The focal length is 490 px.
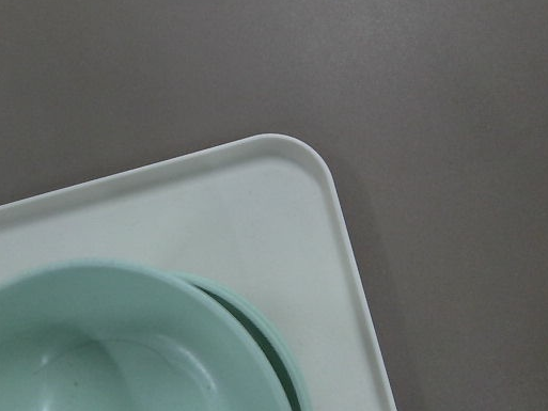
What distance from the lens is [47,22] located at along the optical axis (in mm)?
298

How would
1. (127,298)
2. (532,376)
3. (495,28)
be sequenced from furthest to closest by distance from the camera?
(495,28)
(532,376)
(127,298)

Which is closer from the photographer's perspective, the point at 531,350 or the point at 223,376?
the point at 223,376

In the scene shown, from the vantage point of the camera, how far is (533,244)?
0.258 m

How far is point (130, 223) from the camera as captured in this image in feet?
0.905

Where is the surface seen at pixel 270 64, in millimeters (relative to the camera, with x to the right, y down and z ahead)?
(-2, -80, 282)

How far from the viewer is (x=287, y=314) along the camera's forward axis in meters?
0.262

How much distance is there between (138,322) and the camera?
217mm

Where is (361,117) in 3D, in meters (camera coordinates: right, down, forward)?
(0.048, -0.048, 0.274)

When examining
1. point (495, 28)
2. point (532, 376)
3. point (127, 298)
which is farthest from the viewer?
point (495, 28)

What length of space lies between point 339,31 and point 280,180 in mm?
92

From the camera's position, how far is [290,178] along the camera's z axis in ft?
0.889

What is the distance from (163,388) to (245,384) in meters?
0.038

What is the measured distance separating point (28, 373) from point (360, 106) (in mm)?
210

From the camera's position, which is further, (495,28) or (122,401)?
(495,28)

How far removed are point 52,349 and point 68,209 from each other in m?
0.092

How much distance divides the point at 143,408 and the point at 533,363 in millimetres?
191

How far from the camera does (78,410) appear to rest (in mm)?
214

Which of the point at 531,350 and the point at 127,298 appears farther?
the point at 531,350

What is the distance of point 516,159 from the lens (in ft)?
0.866

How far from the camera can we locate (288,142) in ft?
0.873

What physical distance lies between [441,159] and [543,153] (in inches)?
2.02

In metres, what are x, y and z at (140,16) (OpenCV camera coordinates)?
(-0.080, -0.113, 0.293)
